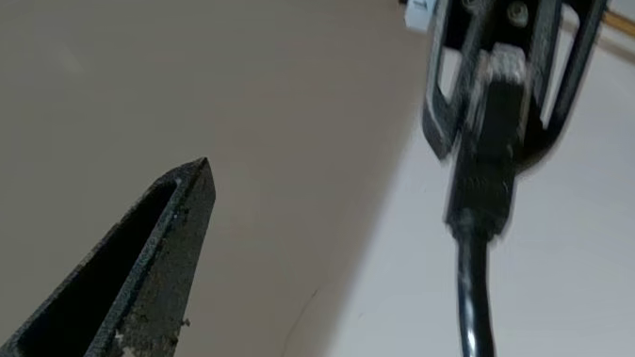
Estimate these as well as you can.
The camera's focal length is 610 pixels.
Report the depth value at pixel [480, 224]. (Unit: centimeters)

Its depth is about 11.7 cm.

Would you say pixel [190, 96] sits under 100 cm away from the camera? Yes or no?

Yes

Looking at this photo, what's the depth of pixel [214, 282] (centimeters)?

The depth is 41.6 cm.

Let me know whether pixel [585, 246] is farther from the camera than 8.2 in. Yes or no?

Yes

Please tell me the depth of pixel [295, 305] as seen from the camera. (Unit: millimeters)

It's 418 mm away.

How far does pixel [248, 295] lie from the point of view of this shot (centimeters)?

Looks like 41.6 cm.

